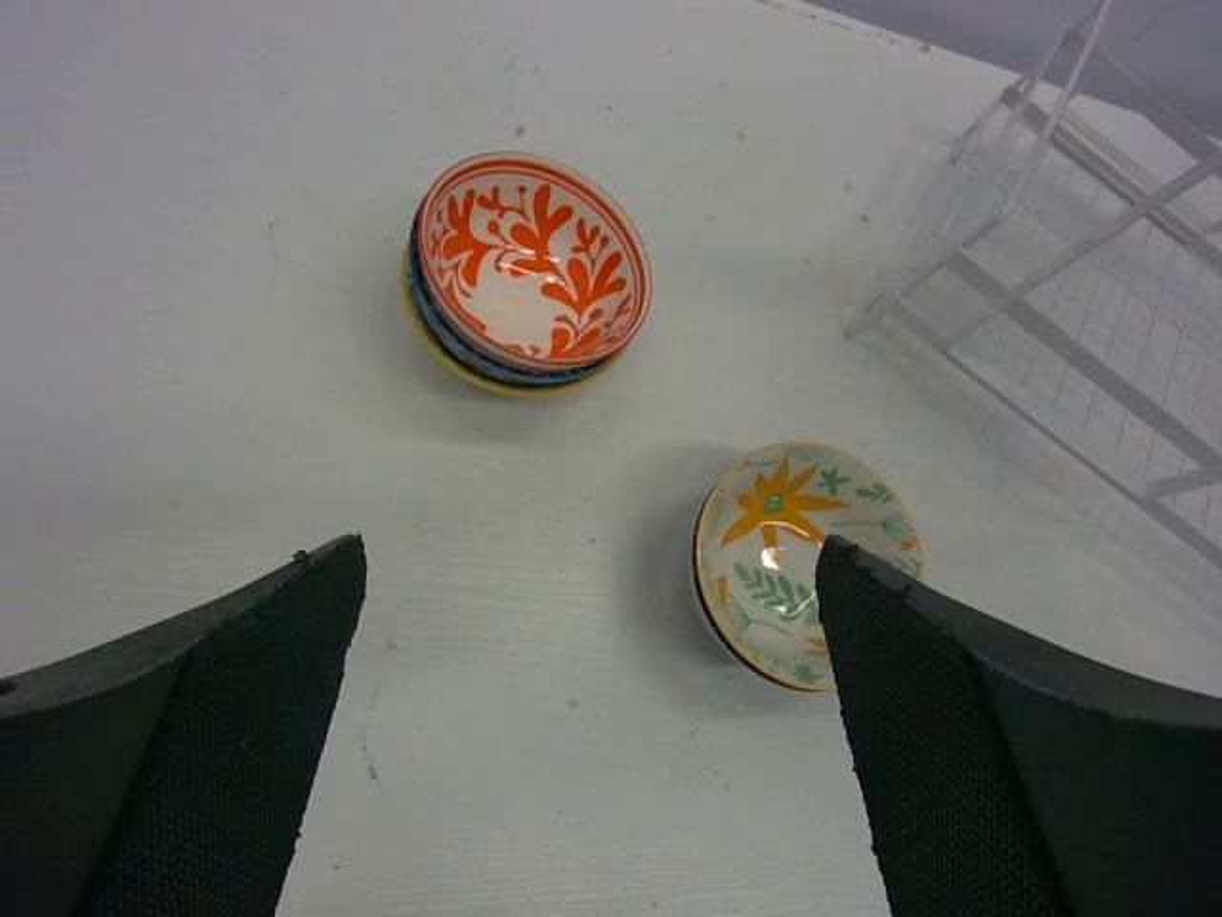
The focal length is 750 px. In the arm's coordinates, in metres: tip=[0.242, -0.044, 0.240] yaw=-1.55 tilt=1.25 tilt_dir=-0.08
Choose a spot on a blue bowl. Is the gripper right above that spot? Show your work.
Blue bowl: at (478, 362)
Going straight down, the gripper lands at: (454, 695)
Offset right in the image ≈ -0.008 m (measured parallel to the ground, though from here the point appears right of the landing spot)
Offset up in the image ≈ 0.141 m
Image right, in the arm's axes = (cos(yaw), sin(yaw)) = (cos(-1.55), sin(-1.55)) = (0.021, -1.000)
Image up, in the arm's axes = (-sin(yaw), cos(yaw)) = (1.000, 0.021)
Move = offset right × image right + offset up × image up = -0.008 × (0.021, -1.000) + 0.141 × (1.000, 0.021) = (0.141, 0.011) m
New position = tip + move = (0.242, -0.044) + (0.141, 0.011) = (0.383, -0.033) m
Distance to move = √(0.141² + 0.011²) = 0.141 m
Lined up (within 0.02 m)? 0.141 ≥ 0.02, so no
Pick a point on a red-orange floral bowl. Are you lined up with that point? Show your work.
Red-orange floral bowl: at (537, 262)
Going straight down, the gripper lands at: (454, 695)
Offset right in the image ≈ 0.020 m
Offset up in the image ≈ 0.219 m
Image right, in the arm's axes = (cos(yaw), sin(yaw)) = (cos(-1.55), sin(-1.55)) = (0.021, -1.000)
Image up, in the arm's axes = (-sin(yaw), cos(yaw)) = (1.000, 0.021)
Move = offset right × image right + offset up × image up = 0.020 × (0.021, -1.000) + 0.219 × (1.000, 0.021) = (0.219, -0.015) m
New position = tip + move = (0.242, -0.044) + (0.219, -0.015) = (0.461, -0.059) m
Distance to move = √(0.219² + (-0.015)²) = 0.220 m
Lined up (within 0.02 m)? 0.220 ≥ 0.02, so no
